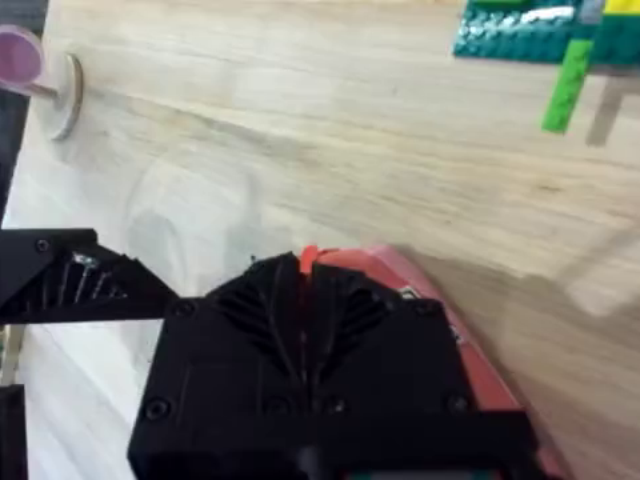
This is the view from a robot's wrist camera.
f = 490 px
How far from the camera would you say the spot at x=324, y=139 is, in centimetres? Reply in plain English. The spot at x=324, y=139 appears at a camera distance of 31.0 cm.
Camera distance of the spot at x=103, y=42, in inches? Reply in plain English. The distance from the camera to the spot at x=103, y=42 is 19.8 in.
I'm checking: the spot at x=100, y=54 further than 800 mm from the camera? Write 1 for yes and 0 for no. 0
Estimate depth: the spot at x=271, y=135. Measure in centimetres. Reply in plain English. The range from the camera to the spot at x=271, y=135 is 34.1 cm.
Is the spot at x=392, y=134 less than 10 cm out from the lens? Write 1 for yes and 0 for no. 0
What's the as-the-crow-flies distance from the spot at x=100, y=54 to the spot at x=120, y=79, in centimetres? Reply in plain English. The straight-line distance between the spot at x=100, y=54 and the spot at x=120, y=79 is 5.8 cm.
